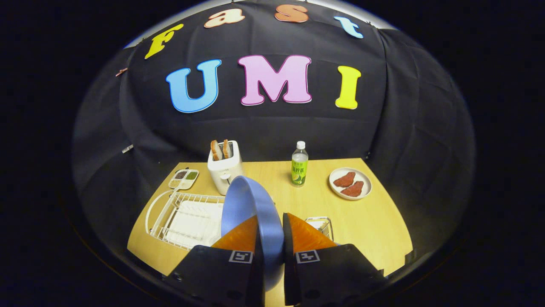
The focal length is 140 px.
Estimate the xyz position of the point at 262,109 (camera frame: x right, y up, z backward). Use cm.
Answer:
(-6.7, 26.3, -61.0)

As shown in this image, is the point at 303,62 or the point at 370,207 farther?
the point at 303,62

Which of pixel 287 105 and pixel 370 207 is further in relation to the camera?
pixel 287 105

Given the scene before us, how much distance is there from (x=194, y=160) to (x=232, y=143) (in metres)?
0.357

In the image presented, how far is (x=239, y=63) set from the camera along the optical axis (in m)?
0.450

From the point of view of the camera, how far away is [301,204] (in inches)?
18.20

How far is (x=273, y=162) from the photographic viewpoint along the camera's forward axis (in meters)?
0.696

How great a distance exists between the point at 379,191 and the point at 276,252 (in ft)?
1.958

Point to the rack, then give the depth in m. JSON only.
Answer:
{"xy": [183, 217], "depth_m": 0.374}

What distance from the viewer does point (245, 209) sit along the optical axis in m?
0.201

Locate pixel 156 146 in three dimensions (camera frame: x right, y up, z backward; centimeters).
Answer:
(-76.1, 8.9, -64.1)

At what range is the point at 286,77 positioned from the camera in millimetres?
520

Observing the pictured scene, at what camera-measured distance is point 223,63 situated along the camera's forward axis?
1.448ft

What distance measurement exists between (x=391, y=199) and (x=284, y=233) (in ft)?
1.923

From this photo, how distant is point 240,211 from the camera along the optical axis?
0.203 m

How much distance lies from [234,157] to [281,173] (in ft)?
0.782

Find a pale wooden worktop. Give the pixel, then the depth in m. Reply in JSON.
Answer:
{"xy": [374, 221], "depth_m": 0.348}

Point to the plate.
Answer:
(251,213)

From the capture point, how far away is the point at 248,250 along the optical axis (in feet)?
0.239

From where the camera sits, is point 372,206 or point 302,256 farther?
point 372,206
